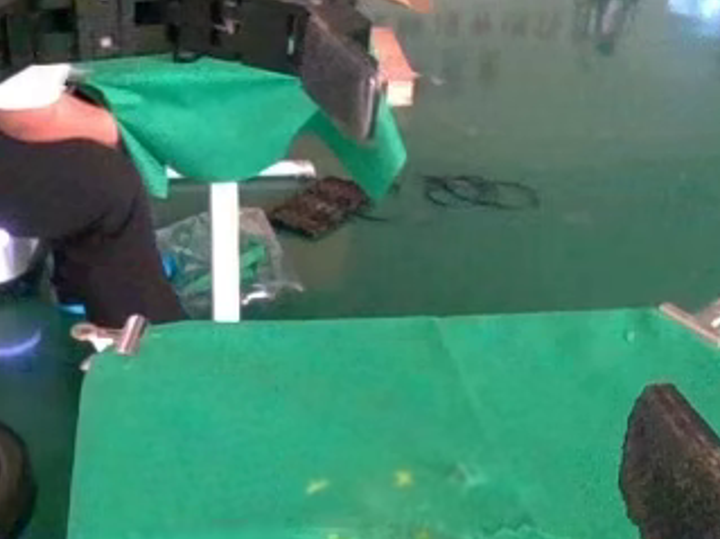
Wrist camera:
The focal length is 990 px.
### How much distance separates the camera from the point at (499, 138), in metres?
3.022 metres.

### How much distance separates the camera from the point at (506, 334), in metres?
0.947 metres.

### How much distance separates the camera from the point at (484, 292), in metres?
2.296 metres.

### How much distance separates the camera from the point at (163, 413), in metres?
0.807 metres.

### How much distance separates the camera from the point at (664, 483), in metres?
0.138 metres.

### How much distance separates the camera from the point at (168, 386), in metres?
0.841 metres.

